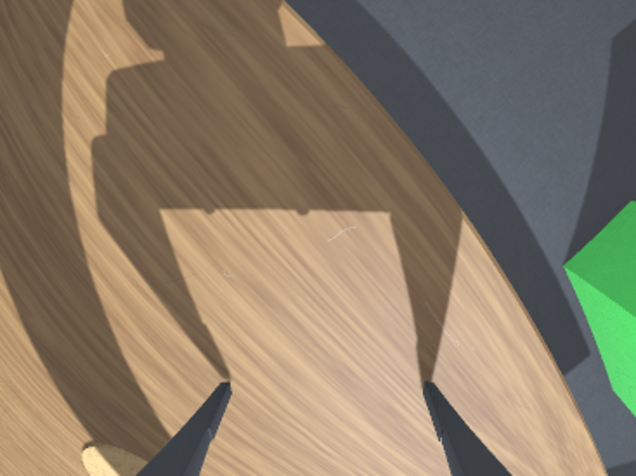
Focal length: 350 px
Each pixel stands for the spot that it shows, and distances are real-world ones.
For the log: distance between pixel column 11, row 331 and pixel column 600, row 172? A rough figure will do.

122 cm

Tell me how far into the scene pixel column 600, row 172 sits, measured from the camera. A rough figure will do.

76 cm

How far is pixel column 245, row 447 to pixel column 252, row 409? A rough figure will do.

3 cm

